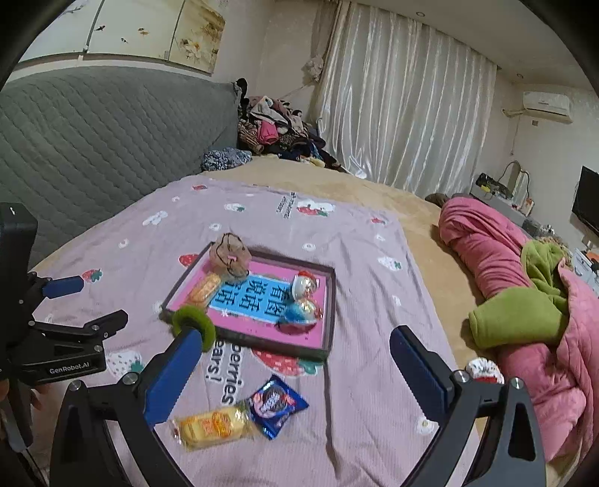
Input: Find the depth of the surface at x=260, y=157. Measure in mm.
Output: 1587 millimetres, roughly.
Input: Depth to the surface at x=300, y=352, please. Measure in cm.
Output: Around 34.9 centimetres.
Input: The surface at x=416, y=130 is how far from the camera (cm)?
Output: The camera is 205.7 centimetres from the surface at x=416, y=130.
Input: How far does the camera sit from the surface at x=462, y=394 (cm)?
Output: Its depth is about 5.3 centimetres.
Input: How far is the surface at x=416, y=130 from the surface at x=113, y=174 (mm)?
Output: Somewhere around 2768 millimetres.
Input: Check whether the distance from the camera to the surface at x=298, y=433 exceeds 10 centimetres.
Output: yes
